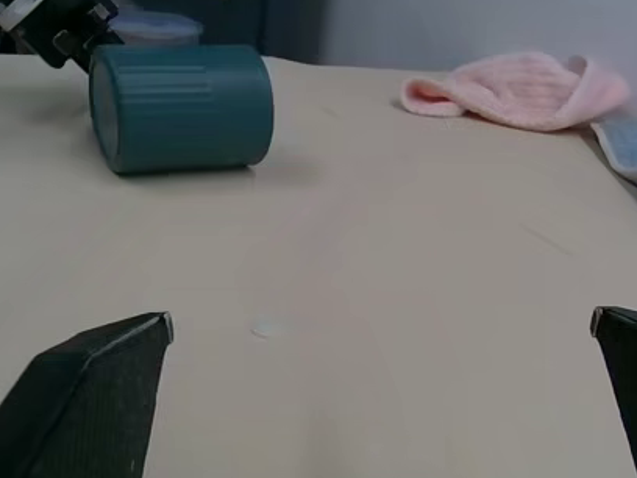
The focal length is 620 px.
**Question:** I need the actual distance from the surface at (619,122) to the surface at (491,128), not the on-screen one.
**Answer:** 15.6 cm

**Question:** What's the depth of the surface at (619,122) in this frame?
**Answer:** 67.9 cm

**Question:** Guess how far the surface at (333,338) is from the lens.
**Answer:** 26.6 cm

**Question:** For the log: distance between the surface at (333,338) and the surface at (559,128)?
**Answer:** 53.5 cm

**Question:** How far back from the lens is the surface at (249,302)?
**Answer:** 28.5 cm

